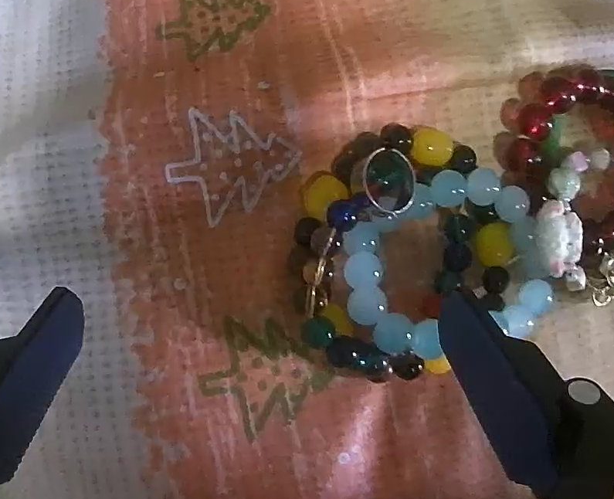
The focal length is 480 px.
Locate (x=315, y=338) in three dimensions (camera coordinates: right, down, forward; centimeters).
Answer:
(0.3, 2.5, 13.2)

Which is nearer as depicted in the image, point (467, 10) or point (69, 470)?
point (69, 470)

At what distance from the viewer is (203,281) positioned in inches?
5.59

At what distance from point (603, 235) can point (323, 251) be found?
96 millimetres

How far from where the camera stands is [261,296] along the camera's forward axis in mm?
143

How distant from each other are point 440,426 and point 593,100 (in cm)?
12.3

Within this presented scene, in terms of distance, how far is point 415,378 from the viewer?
14.6 cm

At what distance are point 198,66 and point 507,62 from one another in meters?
0.109

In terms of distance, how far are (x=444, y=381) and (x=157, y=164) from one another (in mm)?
115

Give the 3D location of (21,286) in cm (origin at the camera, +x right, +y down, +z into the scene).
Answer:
(-9.1, 1.5, 13.4)

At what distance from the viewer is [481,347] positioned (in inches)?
3.66

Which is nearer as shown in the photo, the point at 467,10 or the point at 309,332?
the point at 309,332

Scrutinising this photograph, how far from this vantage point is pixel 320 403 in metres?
0.141

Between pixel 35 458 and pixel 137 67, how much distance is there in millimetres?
141

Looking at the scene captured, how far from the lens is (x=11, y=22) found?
0.484 feet

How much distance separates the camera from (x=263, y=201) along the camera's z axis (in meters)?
0.146

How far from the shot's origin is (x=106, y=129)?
0.439ft

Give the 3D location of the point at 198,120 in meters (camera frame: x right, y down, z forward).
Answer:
(-0.033, -0.039, 0.137)

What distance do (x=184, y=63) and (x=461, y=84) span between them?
9.6 cm

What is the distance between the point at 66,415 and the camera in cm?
13.0
